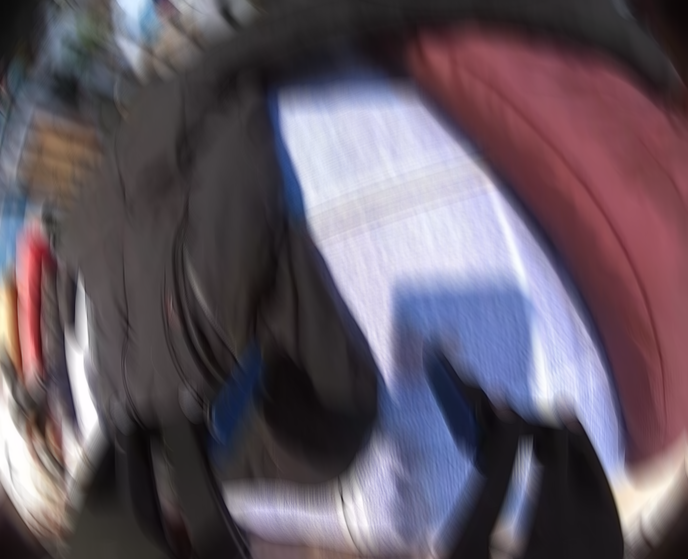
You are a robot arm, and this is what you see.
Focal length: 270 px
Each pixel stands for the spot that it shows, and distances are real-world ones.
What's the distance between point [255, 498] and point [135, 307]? 21.6 cm
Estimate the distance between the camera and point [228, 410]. 7.2 cm
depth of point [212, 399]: 7.3 cm
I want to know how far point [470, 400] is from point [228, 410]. 7.8 cm
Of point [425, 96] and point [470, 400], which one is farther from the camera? point [425, 96]
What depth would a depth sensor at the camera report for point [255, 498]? 17.7 cm
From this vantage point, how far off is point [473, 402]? 7.1 cm
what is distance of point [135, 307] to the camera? 19.6 cm
